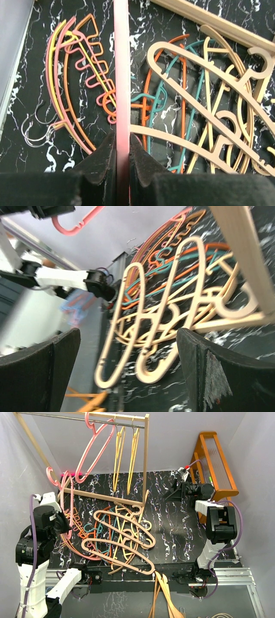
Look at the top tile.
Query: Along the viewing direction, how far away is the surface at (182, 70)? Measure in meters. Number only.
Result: 0.486
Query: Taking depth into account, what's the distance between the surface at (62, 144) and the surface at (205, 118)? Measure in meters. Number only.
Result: 0.325
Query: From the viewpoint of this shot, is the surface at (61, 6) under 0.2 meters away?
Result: no
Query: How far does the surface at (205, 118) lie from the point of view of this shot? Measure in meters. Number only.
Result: 0.458
